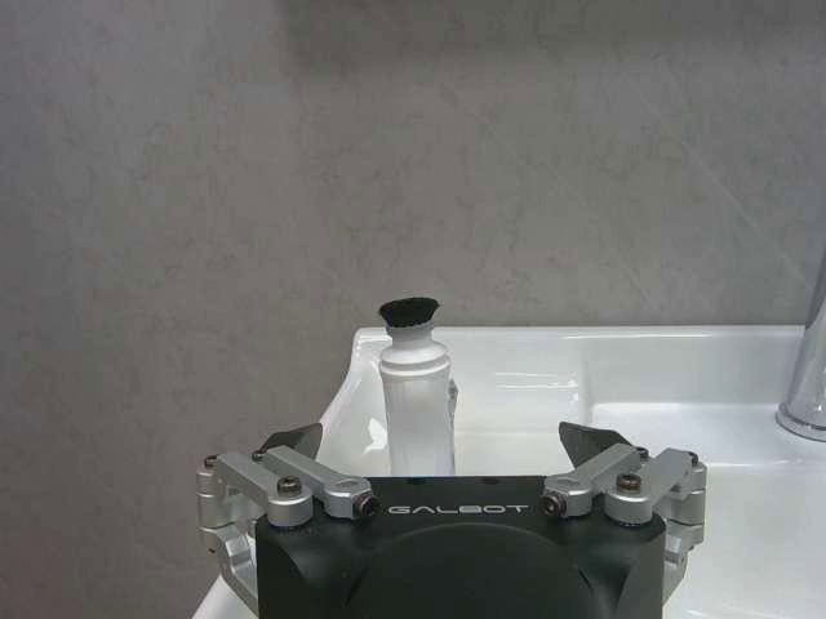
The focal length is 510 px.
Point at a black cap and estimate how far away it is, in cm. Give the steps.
Pixel: (403, 312)
Edge pixels: (381, 315), (435, 309)
Apparent size = sqrt((435 - 381)^2 + (315 - 309)^2) = 54 px
Actual size: about 2.8 cm
Distance from the camera = focal length * actual size / apparent size = 510 * 2.8 / 54 = 26.4 cm
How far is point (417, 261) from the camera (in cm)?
48.3
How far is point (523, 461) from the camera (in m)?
0.386
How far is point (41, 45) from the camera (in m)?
0.473
